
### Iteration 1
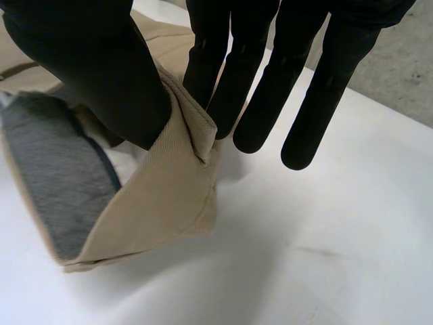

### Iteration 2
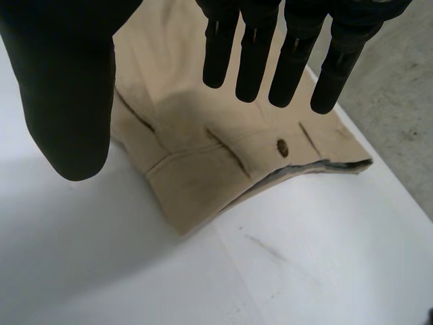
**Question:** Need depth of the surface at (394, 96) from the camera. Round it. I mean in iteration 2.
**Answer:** Depth: 21in.

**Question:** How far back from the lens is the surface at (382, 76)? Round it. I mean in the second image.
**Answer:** 21in, roughly.

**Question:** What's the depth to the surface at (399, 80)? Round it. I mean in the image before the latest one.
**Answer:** Maybe 21in.

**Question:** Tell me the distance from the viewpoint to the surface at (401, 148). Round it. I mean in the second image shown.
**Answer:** Around 21in.

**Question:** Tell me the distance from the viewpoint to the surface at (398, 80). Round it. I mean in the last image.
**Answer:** Close to 21in.

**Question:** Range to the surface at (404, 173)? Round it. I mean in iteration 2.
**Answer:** Roughly 21in from the viewpoint.

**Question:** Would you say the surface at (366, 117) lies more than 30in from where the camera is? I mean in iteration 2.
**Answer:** No

